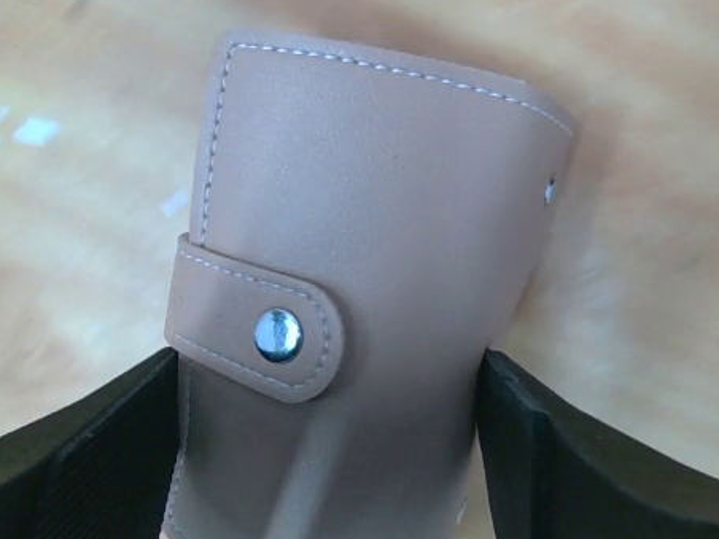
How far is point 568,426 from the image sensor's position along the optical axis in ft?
0.326

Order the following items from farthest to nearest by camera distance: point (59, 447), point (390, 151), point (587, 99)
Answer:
point (587, 99)
point (390, 151)
point (59, 447)

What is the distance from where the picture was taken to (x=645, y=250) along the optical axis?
0.155 m

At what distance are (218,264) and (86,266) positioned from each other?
0.054 metres

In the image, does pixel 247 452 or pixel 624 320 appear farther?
pixel 624 320

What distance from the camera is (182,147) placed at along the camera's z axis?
0.162 meters

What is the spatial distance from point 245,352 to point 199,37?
77 millimetres

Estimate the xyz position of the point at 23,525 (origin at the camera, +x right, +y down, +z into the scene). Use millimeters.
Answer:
(-38, 29, 76)

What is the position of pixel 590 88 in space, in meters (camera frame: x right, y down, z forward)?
(0.051, -0.040, 0.152)

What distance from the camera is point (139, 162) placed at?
16.3cm

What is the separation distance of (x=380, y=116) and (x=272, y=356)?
4.8 cm

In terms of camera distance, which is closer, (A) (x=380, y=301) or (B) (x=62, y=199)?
(A) (x=380, y=301)

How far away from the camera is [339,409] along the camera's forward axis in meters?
0.128

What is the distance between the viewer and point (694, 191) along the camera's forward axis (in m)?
0.153

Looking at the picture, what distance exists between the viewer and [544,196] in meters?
0.143

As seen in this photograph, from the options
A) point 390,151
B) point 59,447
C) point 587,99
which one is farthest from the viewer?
point 587,99

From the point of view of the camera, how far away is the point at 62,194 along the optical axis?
0.165m

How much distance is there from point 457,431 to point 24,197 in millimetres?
117

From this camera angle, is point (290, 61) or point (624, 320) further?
point (624, 320)

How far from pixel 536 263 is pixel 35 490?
0.374ft

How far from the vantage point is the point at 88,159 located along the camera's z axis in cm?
16.4

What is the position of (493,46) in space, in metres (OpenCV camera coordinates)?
(0.030, -0.050, 0.153)

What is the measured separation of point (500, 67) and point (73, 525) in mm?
123
